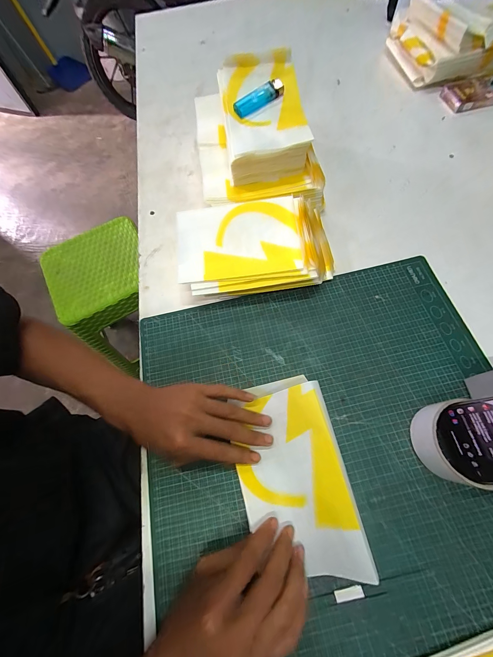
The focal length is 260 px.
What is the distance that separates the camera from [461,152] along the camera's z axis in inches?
19.59

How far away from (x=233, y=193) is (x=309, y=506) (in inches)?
17.26

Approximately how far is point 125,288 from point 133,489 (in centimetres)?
47.8

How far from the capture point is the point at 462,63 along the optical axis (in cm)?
54.4

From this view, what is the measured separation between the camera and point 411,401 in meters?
0.325

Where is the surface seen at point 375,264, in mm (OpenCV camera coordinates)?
(202, -101, 407)

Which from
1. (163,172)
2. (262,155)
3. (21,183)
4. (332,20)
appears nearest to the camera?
(262,155)

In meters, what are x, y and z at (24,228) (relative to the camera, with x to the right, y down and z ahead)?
(-1.317, -0.590, 1.533)

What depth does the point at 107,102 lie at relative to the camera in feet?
5.994

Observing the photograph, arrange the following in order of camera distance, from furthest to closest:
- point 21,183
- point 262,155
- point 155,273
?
point 21,183 → point 155,273 → point 262,155

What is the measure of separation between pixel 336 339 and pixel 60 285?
739mm

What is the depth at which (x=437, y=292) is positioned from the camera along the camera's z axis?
1.256 feet

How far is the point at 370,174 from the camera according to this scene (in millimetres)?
504

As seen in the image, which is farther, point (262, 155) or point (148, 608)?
point (262, 155)

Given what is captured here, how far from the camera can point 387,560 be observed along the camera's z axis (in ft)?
0.868

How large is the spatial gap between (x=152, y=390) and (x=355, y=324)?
0.284 m

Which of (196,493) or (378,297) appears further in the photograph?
(378,297)

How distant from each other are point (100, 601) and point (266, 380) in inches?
14.01

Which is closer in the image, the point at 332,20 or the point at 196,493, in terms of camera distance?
the point at 196,493

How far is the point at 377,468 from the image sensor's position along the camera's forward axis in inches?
11.70

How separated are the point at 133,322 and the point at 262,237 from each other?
3.156ft

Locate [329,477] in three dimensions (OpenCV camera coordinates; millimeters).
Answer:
(84, 150, 260)

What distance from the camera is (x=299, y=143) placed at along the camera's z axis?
363 millimetres
